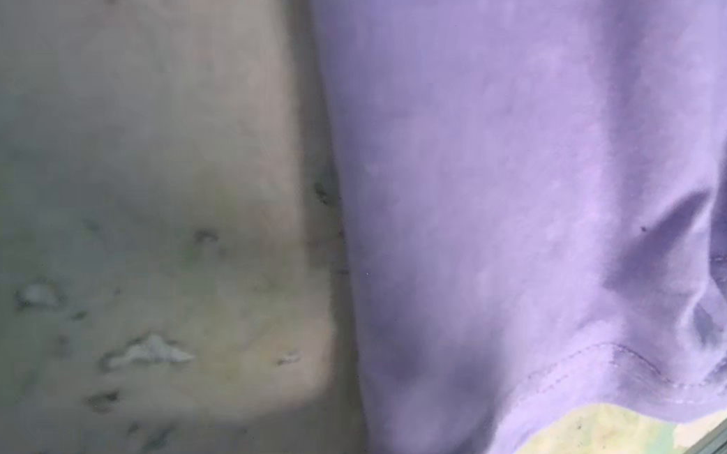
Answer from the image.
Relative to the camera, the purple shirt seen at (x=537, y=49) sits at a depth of 6.5 centimeters.
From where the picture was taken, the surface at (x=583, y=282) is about 9.4 centimeters away.
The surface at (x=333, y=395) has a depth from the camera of 9.3 centimeters.
